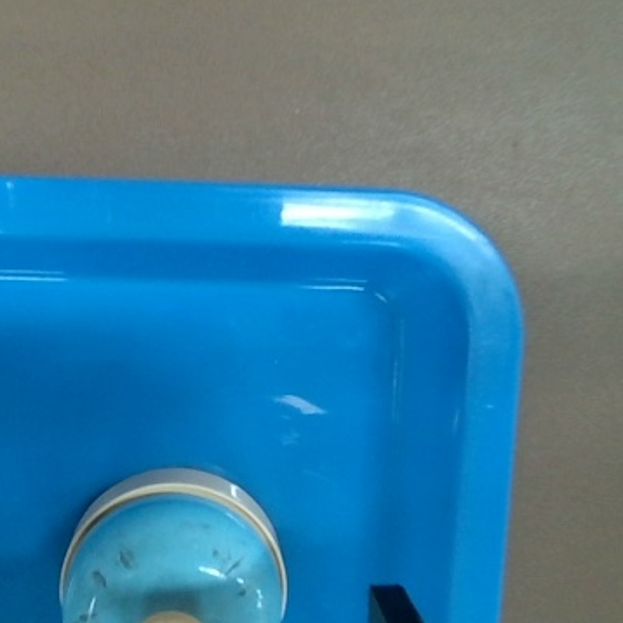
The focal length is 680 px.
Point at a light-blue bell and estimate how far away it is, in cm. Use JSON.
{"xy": [173, 590], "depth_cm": 16.6}
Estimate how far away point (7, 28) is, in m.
0.185
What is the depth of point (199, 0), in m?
0.186
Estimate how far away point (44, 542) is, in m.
0.201
